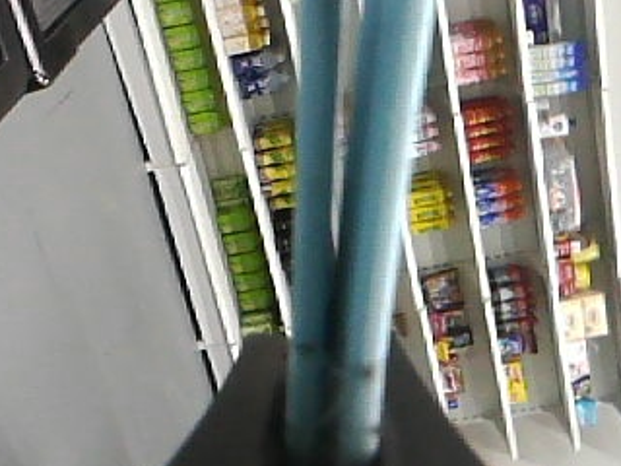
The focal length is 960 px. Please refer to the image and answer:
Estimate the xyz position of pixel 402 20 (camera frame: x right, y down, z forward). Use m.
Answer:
(0.008, -0.019, 0.085)

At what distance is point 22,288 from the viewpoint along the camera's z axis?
265.3cm

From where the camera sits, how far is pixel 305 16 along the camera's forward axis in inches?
3.27

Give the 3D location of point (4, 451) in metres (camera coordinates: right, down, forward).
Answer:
(-0.747, 0.531, 2.428)

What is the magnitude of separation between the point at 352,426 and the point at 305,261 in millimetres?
16

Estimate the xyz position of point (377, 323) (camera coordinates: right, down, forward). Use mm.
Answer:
(7, 9, 99)

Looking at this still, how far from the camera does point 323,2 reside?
0.082 m

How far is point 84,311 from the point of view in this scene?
3.072m

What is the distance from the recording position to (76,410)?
2.900m

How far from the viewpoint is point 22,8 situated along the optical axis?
773 millimetres

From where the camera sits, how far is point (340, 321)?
0.099 m

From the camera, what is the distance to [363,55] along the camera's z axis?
0.282ft

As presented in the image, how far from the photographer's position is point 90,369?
3053 millimetres
